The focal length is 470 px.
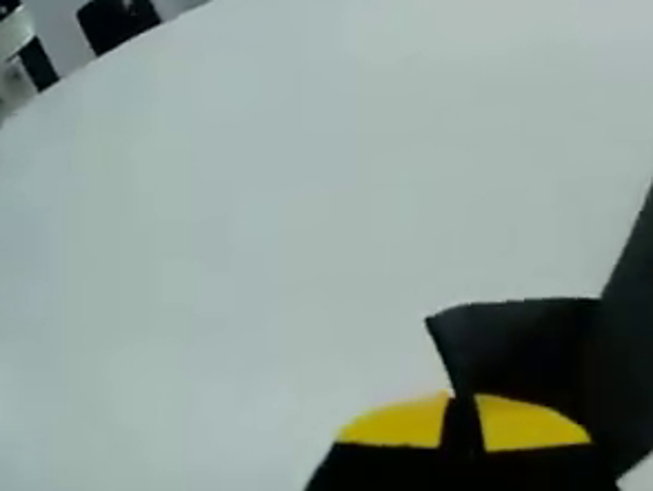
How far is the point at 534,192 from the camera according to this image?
0.231m

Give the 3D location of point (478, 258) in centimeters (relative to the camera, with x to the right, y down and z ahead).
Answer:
(7.3, 0.7, 21.8)

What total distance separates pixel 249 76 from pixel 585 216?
408 millimetres

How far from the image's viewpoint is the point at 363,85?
0.384 metres

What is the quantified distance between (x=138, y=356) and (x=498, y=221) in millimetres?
226

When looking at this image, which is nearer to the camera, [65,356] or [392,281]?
[392,281]

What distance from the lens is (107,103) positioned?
700 mm

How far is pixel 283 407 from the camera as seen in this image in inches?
8.21

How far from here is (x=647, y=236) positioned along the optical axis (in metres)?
0.177

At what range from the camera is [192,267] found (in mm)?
305

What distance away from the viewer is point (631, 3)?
1.087 ft

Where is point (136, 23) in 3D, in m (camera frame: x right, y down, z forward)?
(-1.049, -1.071, 2.093)

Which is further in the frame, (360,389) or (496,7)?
(496,7)

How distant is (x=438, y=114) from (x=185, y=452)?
26.6 cm

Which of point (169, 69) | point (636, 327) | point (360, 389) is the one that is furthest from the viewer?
point (169, 69)

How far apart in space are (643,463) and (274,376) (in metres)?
0.165

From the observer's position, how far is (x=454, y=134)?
291 millimetres

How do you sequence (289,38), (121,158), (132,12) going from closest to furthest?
(121,158) < (289,38) < (132,12)

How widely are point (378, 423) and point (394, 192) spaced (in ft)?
0.620

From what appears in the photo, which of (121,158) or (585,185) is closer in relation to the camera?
(585,185)

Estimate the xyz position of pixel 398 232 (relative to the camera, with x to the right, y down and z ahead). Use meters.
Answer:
(0.039, -0.007, 0.252)

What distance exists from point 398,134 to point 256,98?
195 millimetres

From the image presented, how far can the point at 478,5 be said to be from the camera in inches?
16.83
